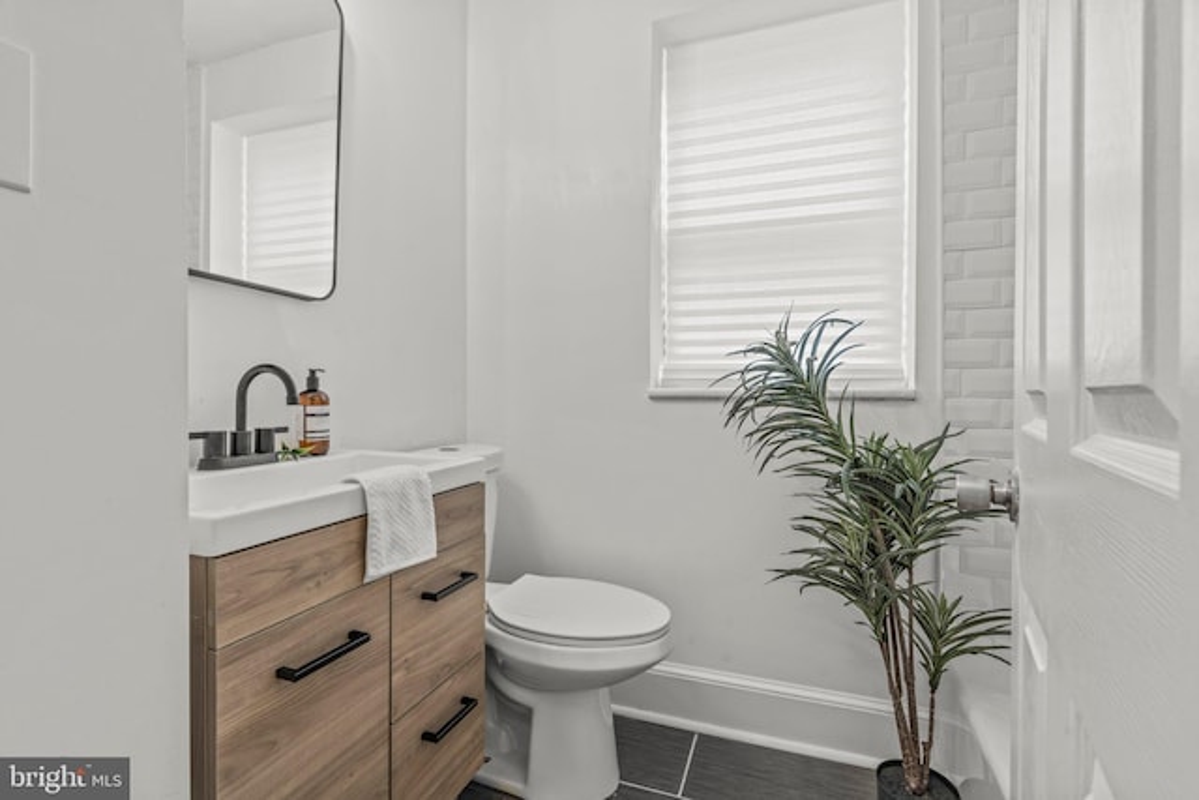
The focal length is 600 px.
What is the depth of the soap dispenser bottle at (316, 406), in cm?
148.6
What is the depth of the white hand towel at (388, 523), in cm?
116.3
